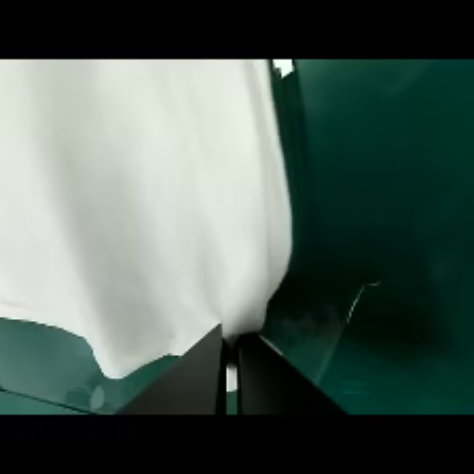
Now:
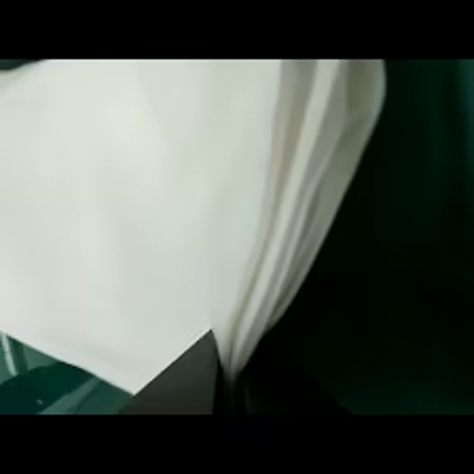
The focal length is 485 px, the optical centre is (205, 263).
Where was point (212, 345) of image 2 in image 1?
on the gripper
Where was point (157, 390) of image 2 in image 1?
on the gripper
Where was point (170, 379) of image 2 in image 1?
on the gripper
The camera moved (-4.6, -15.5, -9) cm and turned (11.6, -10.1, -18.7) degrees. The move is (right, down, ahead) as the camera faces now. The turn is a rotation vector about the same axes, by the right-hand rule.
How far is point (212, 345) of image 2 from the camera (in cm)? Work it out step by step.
Same point in image 1: it moves with the camera, so can't triangulate
Depth ≈ 14.4 cm
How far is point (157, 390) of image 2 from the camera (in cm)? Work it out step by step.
Same point in image 1: it moves with the camera, so can't triangulate
Depth ≈ 11.5 cm
